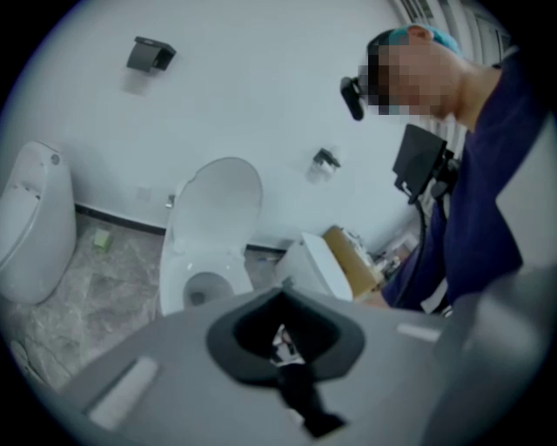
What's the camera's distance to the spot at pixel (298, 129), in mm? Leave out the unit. 652
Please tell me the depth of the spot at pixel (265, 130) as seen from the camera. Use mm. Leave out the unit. 606
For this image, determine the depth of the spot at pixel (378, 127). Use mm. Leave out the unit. 758
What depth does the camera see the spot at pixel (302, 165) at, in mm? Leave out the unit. 834
